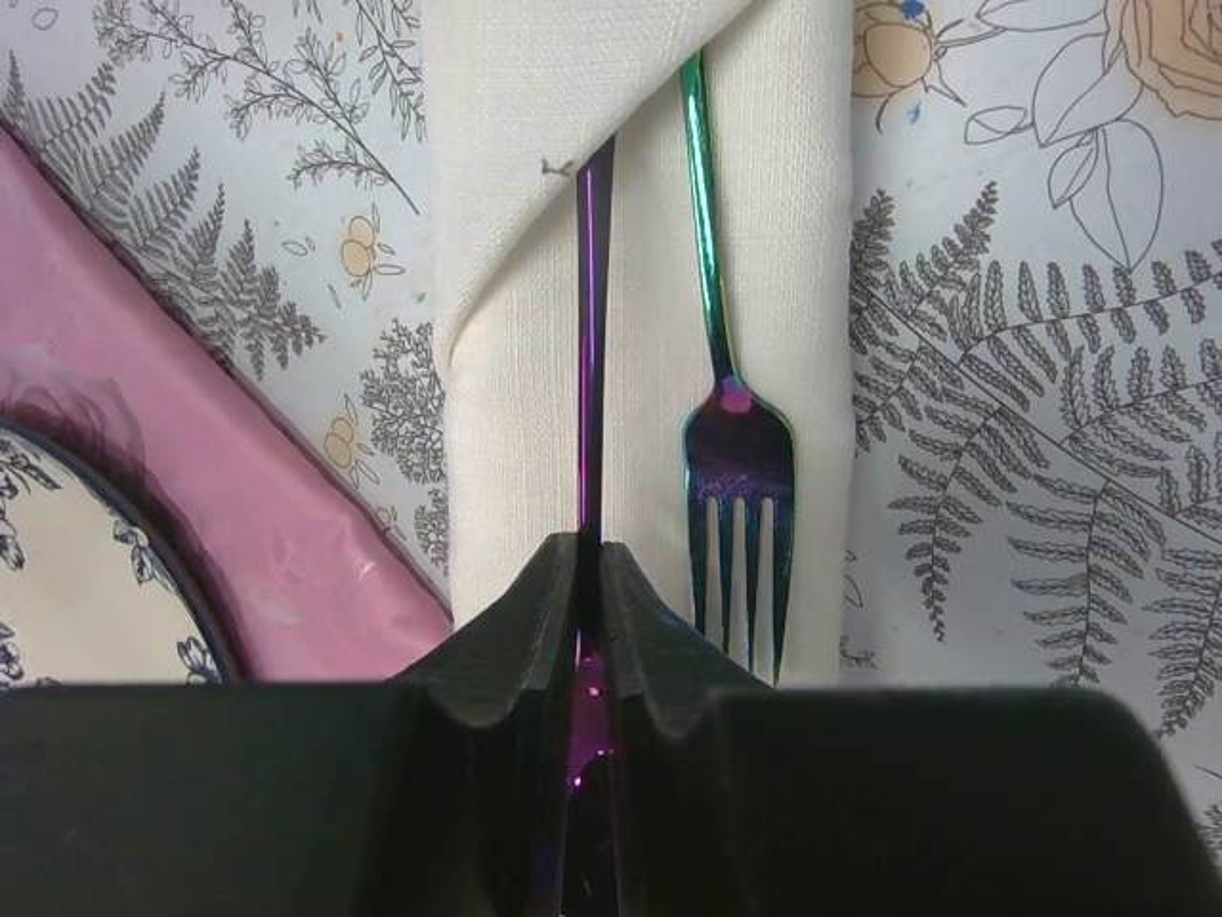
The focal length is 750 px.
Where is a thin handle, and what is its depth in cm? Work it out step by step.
Location: (694, 71)
Opposite edges: (689, 59), (723, 378)
Span in pixels = sqrt((723 - 689)^2 + (378 - 59)^2) = 321 px
Actual span: about 5.7 cm
Distance = focal length * actual span / span in pixels = 750 * 5.7 / 321 = 13.3 cm
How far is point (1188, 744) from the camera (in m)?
0.155
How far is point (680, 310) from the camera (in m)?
0.146
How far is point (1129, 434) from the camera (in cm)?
14.1
